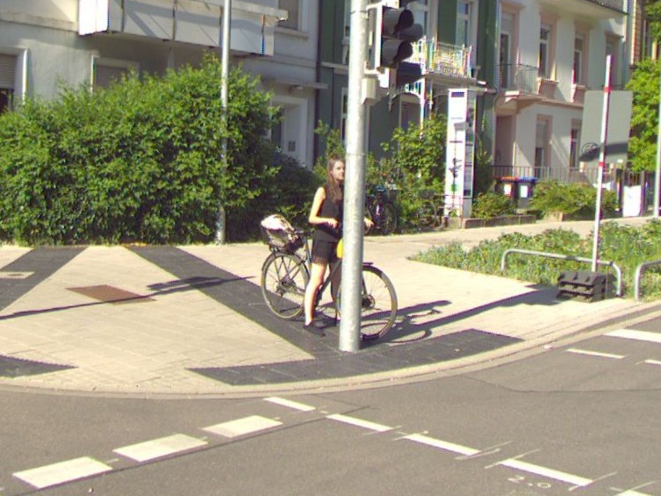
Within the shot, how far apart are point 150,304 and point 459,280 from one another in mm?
4606

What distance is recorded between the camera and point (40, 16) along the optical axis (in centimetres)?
1790

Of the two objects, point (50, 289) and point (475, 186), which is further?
point (475, 186)

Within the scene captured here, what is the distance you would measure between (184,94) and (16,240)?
155 inches

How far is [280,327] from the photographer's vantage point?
8.94 metres

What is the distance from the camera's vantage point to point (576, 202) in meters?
28.0

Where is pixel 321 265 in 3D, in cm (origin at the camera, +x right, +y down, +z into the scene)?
(-11, 17, 894)

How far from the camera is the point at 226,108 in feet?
51.3

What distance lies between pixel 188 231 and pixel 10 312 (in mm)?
6928

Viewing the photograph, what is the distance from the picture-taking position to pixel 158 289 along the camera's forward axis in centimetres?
1078

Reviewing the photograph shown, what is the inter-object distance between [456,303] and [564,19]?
2918cm

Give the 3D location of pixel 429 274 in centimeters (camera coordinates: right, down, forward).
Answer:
(135, 35, 1288)

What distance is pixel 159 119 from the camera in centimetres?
1530

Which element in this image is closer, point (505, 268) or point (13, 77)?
point (505, 268)

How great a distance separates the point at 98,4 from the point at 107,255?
23.7 feet

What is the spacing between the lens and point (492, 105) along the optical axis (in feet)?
108

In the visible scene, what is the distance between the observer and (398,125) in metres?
28.7

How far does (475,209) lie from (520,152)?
1208cm

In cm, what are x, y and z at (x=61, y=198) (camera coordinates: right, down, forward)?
(-459, -78, 1436)

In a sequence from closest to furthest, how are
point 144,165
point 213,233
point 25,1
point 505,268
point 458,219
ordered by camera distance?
point 505,268 < point 144,165 < point 213,233 < point 25,1 < point 458,219

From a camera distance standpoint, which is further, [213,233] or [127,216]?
[213,233]

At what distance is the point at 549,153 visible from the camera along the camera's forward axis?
37.4m

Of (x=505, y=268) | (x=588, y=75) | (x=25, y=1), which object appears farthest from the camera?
(x=588, y=75)
